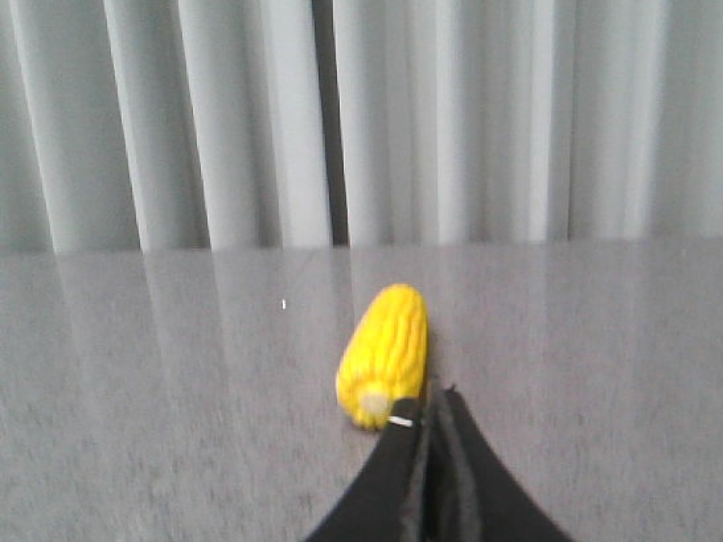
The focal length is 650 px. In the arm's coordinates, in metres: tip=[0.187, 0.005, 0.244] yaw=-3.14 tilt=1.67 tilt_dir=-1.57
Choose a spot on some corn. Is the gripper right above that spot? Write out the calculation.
Corn: pixel (383, 362)
Spot straight below the gripper: below the image
Error right in the image ≈ -0.033 m
Error up in the image ≈ 0.248 m
Image right, in the arm's axes = (cos(yaw), sin(yaw)) = (cos(-3.14), sin(-3.14)) = (-1.000, -0.002)
Image up, in the arm's axes = (-sin(yaw), cos(yaw)) = (0.002, -1.000)
Move = error right × image right + error up × image up = -0.033 × (-1.000, -0.002) + 0.248 × (0.002, -1.000) = (0.033, -0.248) m
Goal = tip + move = (0.187, 0.005) + (0.033, -0.248) = (0.220, -0.243) m
Length of the move = √(0.033² + (-0.248)²) = 0.250 m
Lined up (within 0.02 m)? 0.250 ≥ 0.02, so no
